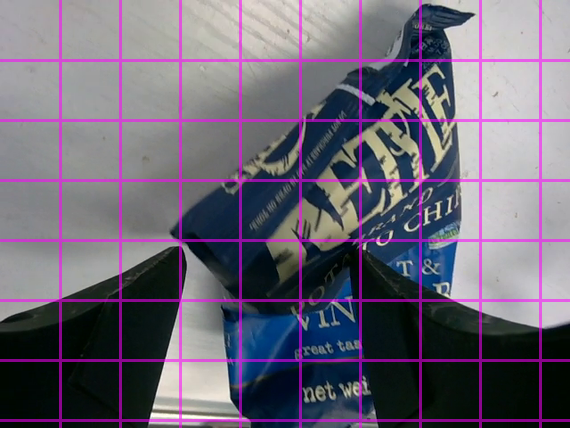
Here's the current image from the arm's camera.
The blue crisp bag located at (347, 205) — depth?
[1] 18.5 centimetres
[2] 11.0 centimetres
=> 2
